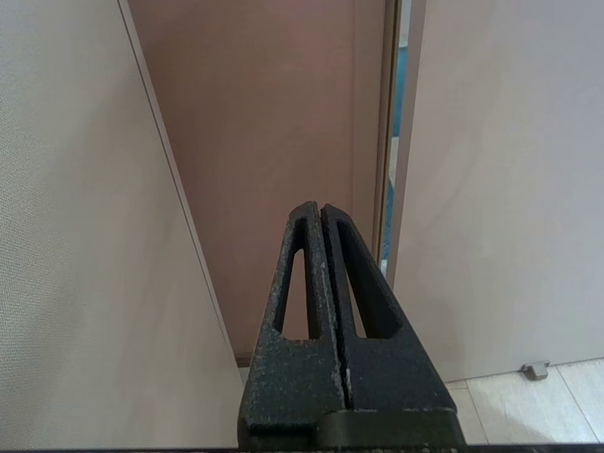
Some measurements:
distance camera to point column 480, row 289 = 705 mm
depth reading for point column 3, row 30 = 244 mm
point column 62, row 141 depth from viewpoint = 298 mm
range to point column 482, row 256 = 655 mm
point column 587, row 279 camera range = 720 mm
relative depth point column 521, row 143 wrt point column 74, row 36 = 198 mm
